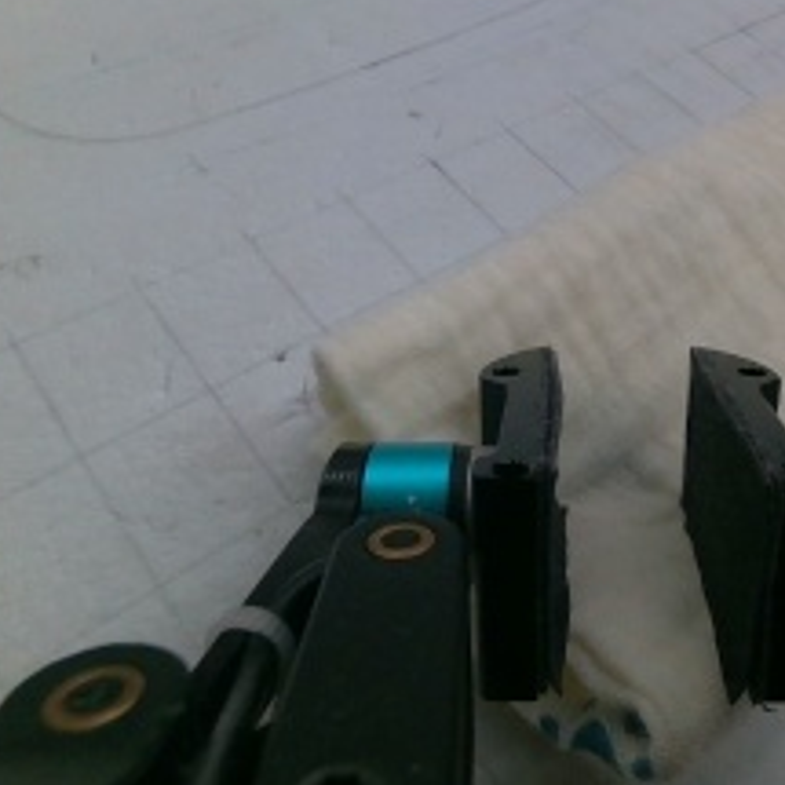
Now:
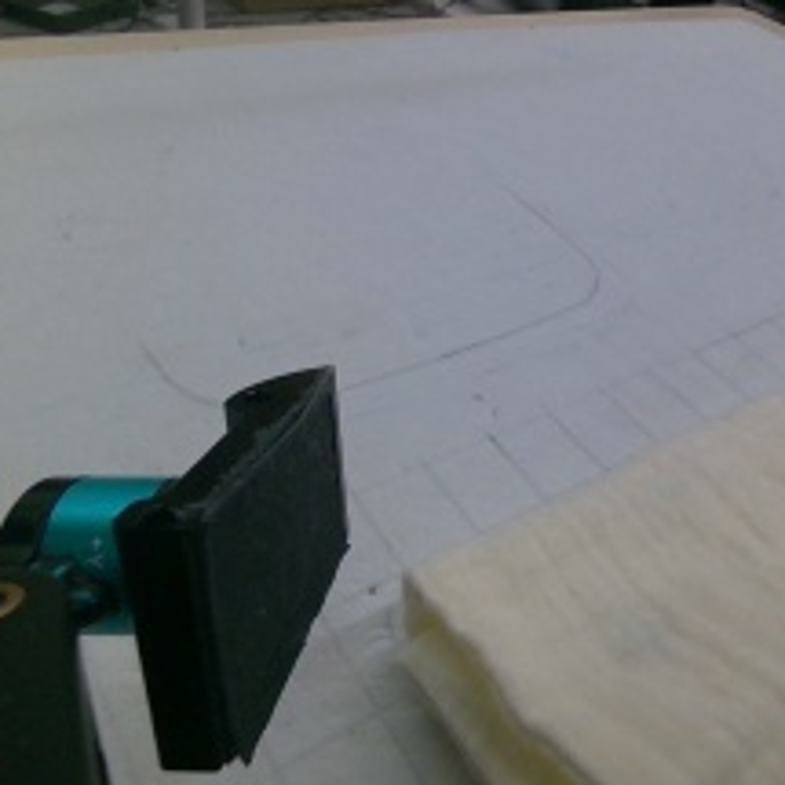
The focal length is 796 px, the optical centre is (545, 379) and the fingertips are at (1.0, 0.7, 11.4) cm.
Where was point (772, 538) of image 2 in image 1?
out of view
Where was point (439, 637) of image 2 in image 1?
[357, 419]
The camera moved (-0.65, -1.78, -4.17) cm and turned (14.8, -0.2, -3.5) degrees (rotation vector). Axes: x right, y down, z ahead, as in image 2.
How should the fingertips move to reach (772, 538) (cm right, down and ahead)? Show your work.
Same point in image 1: out of view, so can't triangulate
Depth by eye ≈ 16.3 cm
Right of the camera = (x - centre x) * depth / focal length = (772 - 545) * 16.3 / 796 = 4.6 cm
Down from the camera = (y - centre y) * depth / focal length = (538 - 379) * 16.3 / 796 = 3.3 cm
Offset = (right, down, depth) - fingertips = (4.6, 3.3, 16.3) - (1.0, 0.7, 11.4) = (3.6, 2.6, 4.9) cm
Between the fingers? no
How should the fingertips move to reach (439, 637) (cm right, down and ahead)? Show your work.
Same point in image 1: (357, 419)
Lens distortion: small
Corrected for the turn = (357, 419) rotated by (-14.8, 0.2, 3.5) degrees = (343, 620)
Parallax in x = 343 - 439 = -96 px
Pixels from centre = 343 - 545 = -202 px
Depth = (focal length * move right - pixels from centre * move ahead) / parallax = (796 * (-0.65) - (-202) * (-4.17)) / (-96) = (-517.4 - 842.34) / (-96) = -1359.74 / (-96) = 14.2 cm
Right of the camera = (x - centre x) * depth / focal length = (439 - 545) * 14.2 / 796 = -1.9 cm
Down from the camera = (y - centre y) * depth / focal length = (637 - 379) * 14.2 / 796 = 4.6 cm
Offset = (right, down, depth) - fingertips = (-1.9, 4.6, 14.2) - (1.0, 0.7, 11.4) = (-2.9, 3.9, 2.8) cm
Between the fingers? no
